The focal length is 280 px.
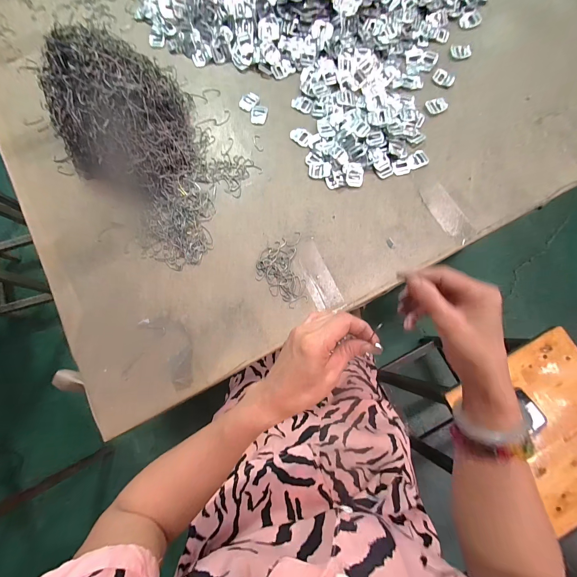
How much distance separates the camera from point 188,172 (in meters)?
0.49

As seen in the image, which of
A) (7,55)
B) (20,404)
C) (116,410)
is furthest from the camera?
(20,404)

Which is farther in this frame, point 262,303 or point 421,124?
point 421,124

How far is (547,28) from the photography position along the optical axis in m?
0.55

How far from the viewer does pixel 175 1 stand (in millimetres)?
552

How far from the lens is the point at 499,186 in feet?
1.57

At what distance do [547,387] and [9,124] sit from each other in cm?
117.1

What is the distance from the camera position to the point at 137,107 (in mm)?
435

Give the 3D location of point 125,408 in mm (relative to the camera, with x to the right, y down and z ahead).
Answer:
(-245, 180, 415)

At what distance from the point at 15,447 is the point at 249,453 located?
1.26 m

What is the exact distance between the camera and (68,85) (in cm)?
41.4

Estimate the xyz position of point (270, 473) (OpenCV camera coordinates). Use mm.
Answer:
(-24, 249, 372)

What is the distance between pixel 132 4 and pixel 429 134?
0.68 m

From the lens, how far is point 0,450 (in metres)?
1.08

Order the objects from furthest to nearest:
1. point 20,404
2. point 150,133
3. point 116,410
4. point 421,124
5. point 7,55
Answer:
point 20,404, point 7,55, point 421,124, point 150,133, point 116,410

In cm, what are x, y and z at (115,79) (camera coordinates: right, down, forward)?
(-26.0, -31.4, 41.6)

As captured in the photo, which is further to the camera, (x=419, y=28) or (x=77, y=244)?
(x=419, y=28)

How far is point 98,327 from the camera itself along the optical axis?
1.445 feet

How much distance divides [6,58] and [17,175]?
27.8 cm

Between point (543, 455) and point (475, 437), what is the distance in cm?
45.8

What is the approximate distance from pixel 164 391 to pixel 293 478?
22.5 cm

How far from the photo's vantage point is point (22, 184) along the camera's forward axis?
0.49 m

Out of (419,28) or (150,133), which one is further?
(419,28)
